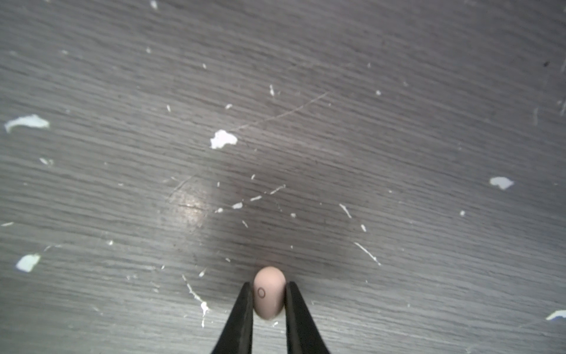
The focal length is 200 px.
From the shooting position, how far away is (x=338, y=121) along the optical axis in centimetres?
8.5

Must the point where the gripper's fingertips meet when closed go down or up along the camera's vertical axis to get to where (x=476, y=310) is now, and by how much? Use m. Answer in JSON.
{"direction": "down", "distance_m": 0.023}

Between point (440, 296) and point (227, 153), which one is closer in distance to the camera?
point (227, 153)

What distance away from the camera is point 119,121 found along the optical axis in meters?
0.079

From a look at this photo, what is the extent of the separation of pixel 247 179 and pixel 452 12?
0.104 meters

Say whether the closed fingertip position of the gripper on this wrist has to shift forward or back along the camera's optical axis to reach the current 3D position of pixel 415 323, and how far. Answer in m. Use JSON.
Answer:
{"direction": "forward", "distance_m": 0.023}

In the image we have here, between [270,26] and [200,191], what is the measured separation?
6.9 centimetres

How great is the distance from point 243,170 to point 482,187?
11.8 cm

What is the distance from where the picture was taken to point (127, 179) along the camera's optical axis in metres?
0.085

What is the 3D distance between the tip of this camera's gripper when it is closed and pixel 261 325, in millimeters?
30

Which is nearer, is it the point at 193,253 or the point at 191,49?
the point at 191,49

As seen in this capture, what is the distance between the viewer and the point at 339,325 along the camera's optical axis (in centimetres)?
11.4

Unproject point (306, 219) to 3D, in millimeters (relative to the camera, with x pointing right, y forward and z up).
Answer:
(17, 96, -18)

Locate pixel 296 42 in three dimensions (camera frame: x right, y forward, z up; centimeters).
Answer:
(1.0, 7.7, 5.0)

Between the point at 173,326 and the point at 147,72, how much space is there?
4.56 inches

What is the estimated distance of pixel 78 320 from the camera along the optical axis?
101 mm

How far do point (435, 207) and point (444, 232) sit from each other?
1.5 centimetres

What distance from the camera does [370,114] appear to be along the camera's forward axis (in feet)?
0.280

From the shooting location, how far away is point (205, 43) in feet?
0.245

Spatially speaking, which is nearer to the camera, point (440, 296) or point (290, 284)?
point (290, 284)

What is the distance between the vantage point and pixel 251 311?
0.257 feet

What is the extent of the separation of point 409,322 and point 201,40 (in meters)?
0.173

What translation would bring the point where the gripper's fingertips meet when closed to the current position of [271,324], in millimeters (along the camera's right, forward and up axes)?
(2, 16, -26)

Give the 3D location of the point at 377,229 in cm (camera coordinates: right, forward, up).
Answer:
(5.4, 10.0, -2.4)

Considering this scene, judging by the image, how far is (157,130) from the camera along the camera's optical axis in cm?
8.1
